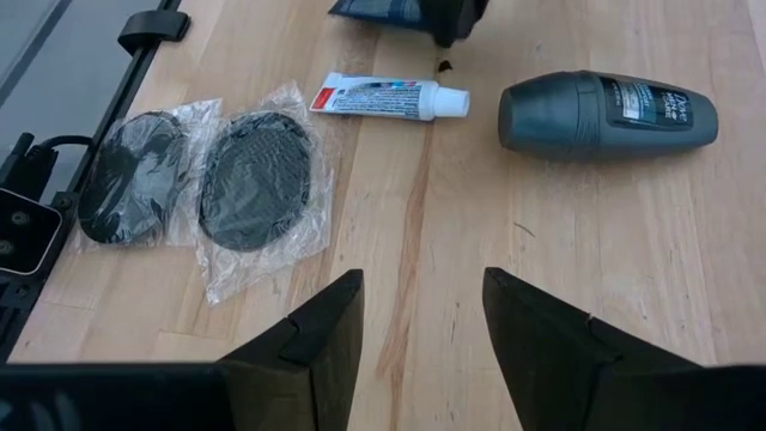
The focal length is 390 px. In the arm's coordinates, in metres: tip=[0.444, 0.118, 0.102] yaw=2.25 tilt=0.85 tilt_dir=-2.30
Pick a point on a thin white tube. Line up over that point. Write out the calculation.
Thin white tube: pixel (389, 97)
Where the gripper would land: (443, 341)
Error right in the image ~ -0.023 m
Error up in the image ~ 0.142 m
Image right, in the arm's axes = (cos(yaw), sin(yaw)) = (cos(2.25), sin(2.25)) = (-0.628, 0.778)
Image up, in the arm's axes = (-sin(yaw), cos(yaw)) = (-0.778, -0.628)
Move = error right * image right + error up * image up = -0.023 * (-0.628, 0.778) + 0.142 * (-0.778, -0.628) = (-0.096, -0.107) m
New position = tip + move = (0.444, 0.118) + (-0.096, -0.107) = (0.348, 0.011) m
Length of the move = sqrt((-0.096)**2 + (-0.107)**2) = 0.144 m
Lined up already (within 0.02 m)? 0.144 >= 0.02, so no
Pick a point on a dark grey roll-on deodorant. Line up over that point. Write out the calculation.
Dark grey roll-on deodorant: pixel (607, 113)
Where the gripper would land: (443, 341)
Error right in the image ~ 0.088 m
Error up in the image ~ 0.098 m
Image right, in the arm's axes = (cos(yaw), sin(yaw)) = (cos(2.25), sin(2.25)) = (-0.628, 0.778)
Image up, in the arm's axes = (-sin(yaw), cos(yaw)) = (-0.778, -0.628)
Move = error right * image right + error up * image up = 0.088 * (-0.628, 0.778) + 0.098 * (-0.778, -0.628) = (-0.132, 0.007) m
New position = tip + move = (0.444, 0.118) + (-0.132, 0.007) = (0.312, 0.125) m
Length of the move = sqrt((-0.132)**2 + 0.007**2) = 0.132 m
Lined up already (within 0.02 m)? 0.132 >= 0.02, so no
